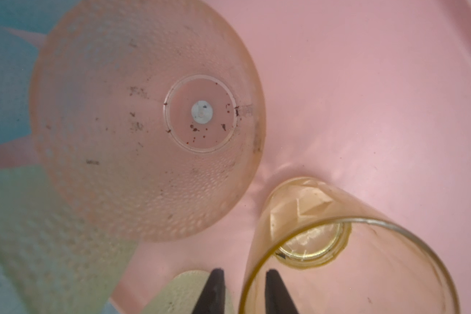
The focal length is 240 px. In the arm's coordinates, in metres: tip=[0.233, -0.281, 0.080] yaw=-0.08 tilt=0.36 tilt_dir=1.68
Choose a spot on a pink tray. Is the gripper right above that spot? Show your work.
Pink tray: at (394, 70)
Going straight down, the gripper lands at: (245, 283)
Error right in the picture ≈ 0.084 m
Error up in the picture ≈ 0.084 m
Picture right, in the arm's axes = (cos(yaw), sin(yaw)) = (cos(-0.08), sin(-0.08)) = (0.997, -0.080)
Picture up, in the arm's axes = (-sin(yaw), cos(yaw)) = (0.080, 0.997)
Move = error right · picture right + error up · picture up = 0.084 · (0.997, -0.080) + 0.084 · (0.080, 0.997) = (0.090, 0.077) m
Goal = tip + move = (0.233, -0.281) + (0.090, 0.077) = (0.323, -0.204) m
Length of the move = √(0.090² + 0.077²) = 0.118 m
Lined up (within 0.02 m)? 0.118 ≥ 0.02, so no
